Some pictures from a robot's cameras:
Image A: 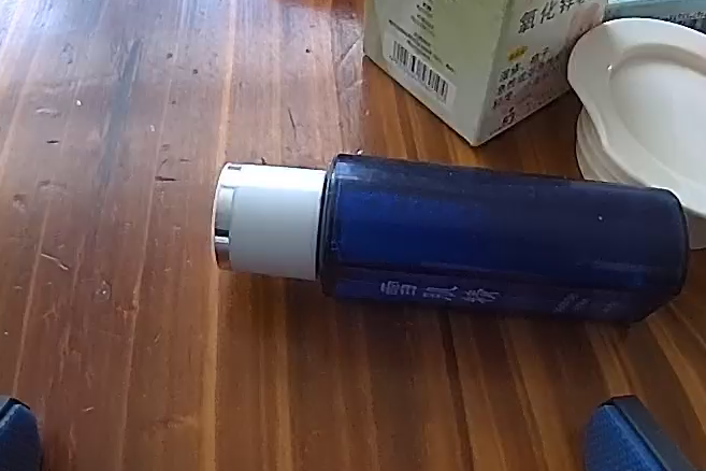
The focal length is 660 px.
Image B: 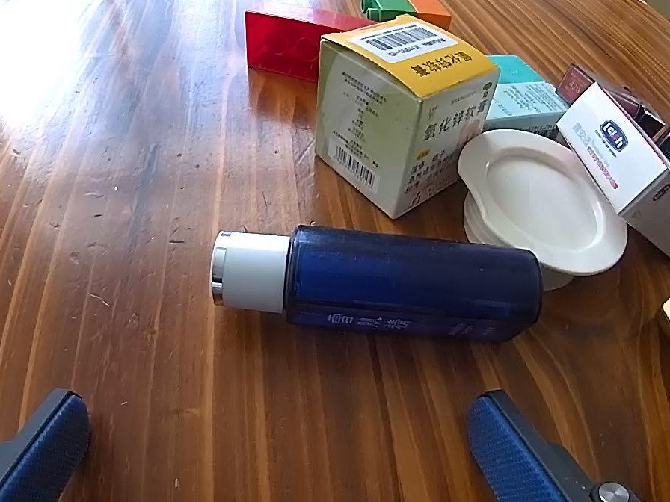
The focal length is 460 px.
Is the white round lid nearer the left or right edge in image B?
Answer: right
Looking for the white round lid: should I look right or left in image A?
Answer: right
